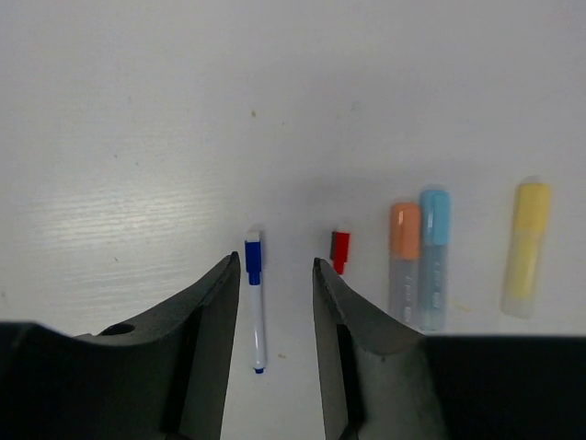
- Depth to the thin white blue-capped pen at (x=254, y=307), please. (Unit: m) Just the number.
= 0.286
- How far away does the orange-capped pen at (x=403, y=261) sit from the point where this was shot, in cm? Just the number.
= 29.5
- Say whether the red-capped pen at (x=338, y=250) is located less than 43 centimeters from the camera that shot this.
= Yes.
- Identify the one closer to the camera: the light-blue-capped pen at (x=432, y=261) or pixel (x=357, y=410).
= pixel (x=357, y=410)
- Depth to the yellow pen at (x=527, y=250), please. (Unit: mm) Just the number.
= 312
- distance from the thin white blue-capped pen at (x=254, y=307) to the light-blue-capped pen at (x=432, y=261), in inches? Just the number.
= 6.0
